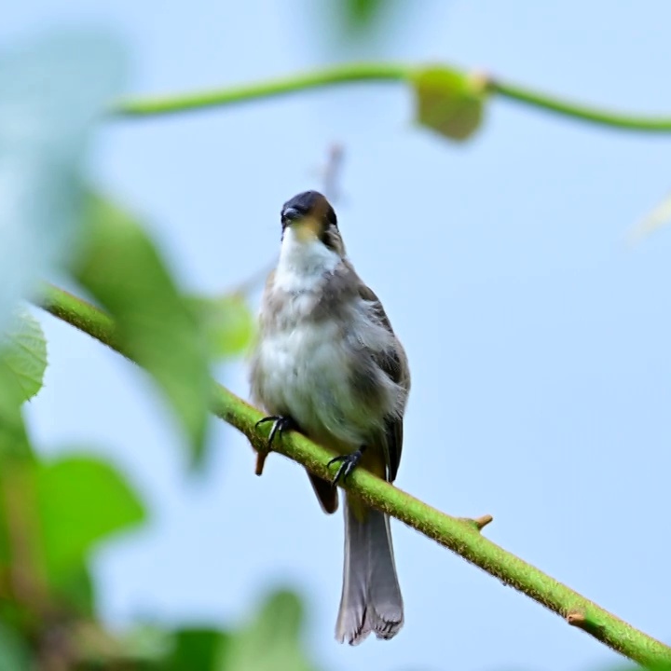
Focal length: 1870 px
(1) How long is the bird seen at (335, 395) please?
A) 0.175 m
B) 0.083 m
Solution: A)
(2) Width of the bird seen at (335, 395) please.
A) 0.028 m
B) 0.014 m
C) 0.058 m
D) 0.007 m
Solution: C)
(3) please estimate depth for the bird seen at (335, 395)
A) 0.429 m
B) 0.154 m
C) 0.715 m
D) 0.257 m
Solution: C)
